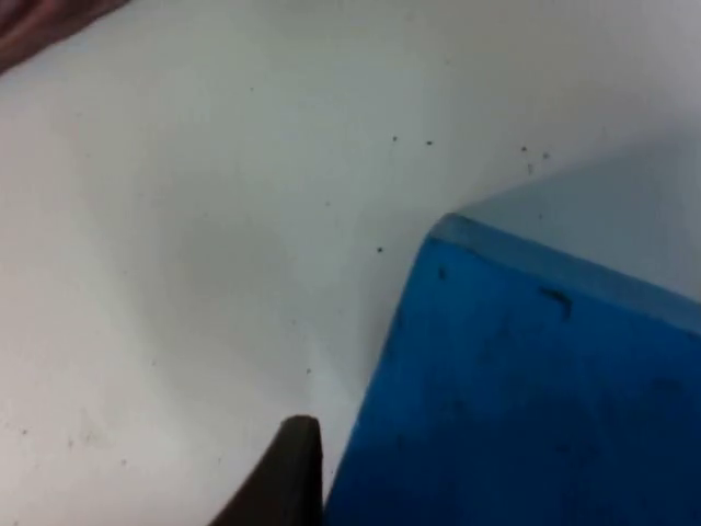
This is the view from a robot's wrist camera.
The depth of the blue cube at pixel (526, 396) is nine centimetres.
The blue cube at pixel (526, 396) and the surface at (121, 386) are ten centimetres apart.
The straight-line distance between the surface at (381, 313) and the surface at (332, 158) is three centimetres.
Seen from the camera, the surface at (381, 313) lies at a depth of fourteen centimetres.
